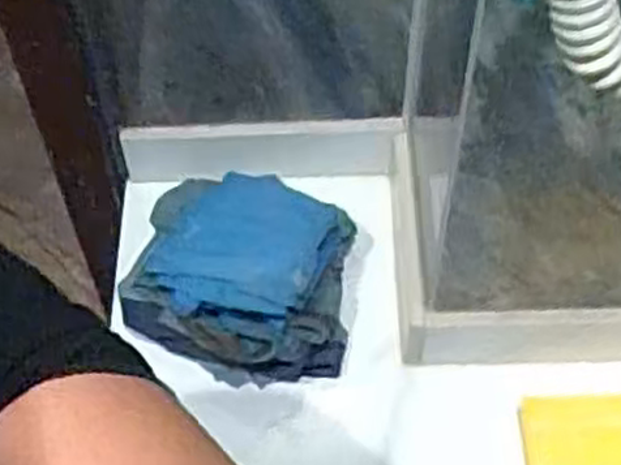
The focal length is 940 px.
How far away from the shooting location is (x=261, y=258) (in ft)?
1.882

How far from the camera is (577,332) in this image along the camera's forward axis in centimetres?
58.6

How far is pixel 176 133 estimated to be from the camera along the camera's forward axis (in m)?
0.675

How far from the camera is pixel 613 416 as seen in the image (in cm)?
56.6

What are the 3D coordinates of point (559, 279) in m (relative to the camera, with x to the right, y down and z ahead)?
(0.147, 0.028, 0.563)

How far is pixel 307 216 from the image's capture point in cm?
60.7

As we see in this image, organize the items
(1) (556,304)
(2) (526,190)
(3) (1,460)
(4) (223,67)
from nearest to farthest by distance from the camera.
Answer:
(3) (1,460) < (2) (526,190) < (1) (556,304) < (4) (223,67)

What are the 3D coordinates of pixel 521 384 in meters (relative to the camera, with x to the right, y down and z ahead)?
(0.137, 0.099, 0.614)

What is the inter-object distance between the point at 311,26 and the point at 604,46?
11.53 inches

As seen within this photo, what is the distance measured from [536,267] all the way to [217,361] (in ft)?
0.674

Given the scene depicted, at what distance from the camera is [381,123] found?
673mm

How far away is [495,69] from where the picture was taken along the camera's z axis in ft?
1.436

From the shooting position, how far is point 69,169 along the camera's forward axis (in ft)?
2.333

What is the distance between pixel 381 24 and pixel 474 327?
206 mm

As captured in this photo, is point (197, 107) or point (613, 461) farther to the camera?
point (197, 107)

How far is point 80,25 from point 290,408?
0.281 m

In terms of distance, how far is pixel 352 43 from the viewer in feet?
2.080

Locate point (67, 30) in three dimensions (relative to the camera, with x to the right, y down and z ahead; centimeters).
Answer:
(-15.7, -13.0, 61.4)

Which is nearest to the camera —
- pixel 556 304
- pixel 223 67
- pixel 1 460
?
pixel 1 460

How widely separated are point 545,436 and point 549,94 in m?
0.217

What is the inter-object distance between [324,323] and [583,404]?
0.166 metres

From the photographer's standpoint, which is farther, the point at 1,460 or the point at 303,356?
the point at 303,356

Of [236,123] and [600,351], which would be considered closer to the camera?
[600,351]
